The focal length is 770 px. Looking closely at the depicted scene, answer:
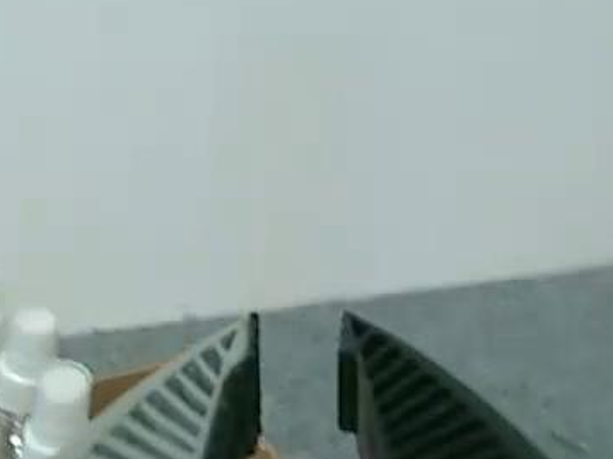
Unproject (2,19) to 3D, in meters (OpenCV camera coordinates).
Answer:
(-0.194, -0.134, 0.501)

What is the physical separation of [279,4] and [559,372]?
0.388m

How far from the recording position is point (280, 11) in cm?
57.6

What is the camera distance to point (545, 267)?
837 mm

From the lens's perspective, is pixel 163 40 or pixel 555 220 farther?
pixel 555 220

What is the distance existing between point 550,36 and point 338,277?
29.9cm

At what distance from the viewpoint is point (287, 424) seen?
1.849 feet

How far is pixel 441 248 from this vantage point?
76.2 centimetres

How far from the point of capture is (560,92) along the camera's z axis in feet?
2.428

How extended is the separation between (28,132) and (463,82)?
1.205ft

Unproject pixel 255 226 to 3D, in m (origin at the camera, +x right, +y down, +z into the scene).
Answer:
(-0.044, -0.003, 0.659)

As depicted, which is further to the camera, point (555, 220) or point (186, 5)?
point (555, 220)

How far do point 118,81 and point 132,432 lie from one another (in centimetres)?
48.2

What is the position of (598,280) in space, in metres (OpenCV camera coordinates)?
(0.314, 0.055, 0.815)

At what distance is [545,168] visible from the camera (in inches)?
30.49

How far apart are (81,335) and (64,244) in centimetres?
8.3

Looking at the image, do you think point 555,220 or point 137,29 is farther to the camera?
point 555,220

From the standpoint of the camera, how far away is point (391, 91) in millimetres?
654

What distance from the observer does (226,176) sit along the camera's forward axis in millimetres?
621

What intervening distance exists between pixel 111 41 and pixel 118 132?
6.6cm

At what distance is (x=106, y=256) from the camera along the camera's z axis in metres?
0.609
